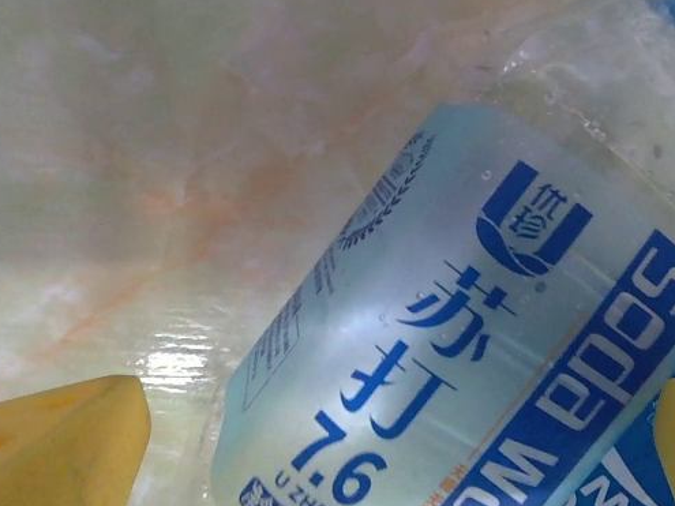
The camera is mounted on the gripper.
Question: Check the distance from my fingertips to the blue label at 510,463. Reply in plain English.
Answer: The gap from the gripper tips to the blue label at 510,463 is around 2.3 centimetres.

